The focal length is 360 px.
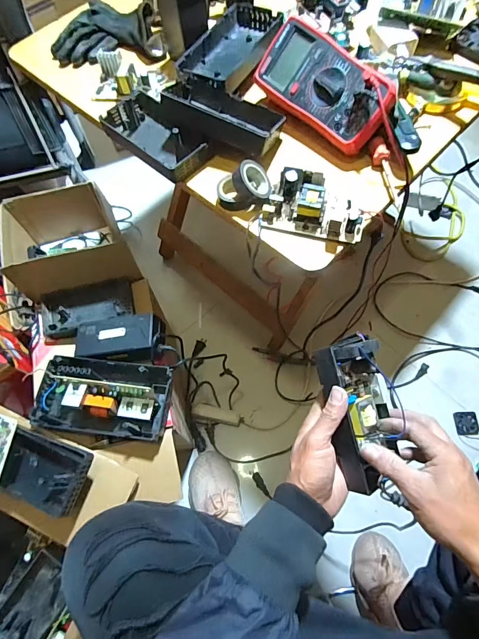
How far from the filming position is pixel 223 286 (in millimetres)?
966

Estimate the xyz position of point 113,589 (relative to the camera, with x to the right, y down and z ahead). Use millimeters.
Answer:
(-116, 251, 322)

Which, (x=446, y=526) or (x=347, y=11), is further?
(x=347, y=11)

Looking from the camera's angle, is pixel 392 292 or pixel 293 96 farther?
pixel 392 292

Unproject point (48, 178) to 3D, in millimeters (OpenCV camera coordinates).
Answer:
(-577, -422, 1128)

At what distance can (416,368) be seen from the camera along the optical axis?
915 mm

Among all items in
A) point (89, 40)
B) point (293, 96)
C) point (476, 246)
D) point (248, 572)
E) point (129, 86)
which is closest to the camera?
point (248, 572)

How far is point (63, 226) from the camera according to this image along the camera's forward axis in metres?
1.09

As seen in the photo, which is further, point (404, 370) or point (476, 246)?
point (476, 246)

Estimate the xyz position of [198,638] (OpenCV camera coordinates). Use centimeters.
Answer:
(-3.4, 26.4, 28.4)

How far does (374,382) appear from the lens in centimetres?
42.4

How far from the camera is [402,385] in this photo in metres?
0.90

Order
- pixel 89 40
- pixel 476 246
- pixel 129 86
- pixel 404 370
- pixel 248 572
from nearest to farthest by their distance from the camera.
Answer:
pixel 248 572 → pixel 129 86 → pixel 89 40 → pixel 404 370 → pixel 476 246

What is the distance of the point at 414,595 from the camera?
21.87 inches

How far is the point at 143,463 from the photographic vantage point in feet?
1.96

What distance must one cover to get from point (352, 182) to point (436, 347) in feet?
2.12

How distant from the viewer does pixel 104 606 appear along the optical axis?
0.32m

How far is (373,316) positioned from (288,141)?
600 mm

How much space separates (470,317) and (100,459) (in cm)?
96.8

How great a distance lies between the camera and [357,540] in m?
0.75

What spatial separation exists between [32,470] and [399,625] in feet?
2.16

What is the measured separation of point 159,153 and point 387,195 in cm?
30.9

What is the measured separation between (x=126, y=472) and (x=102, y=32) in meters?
0.71
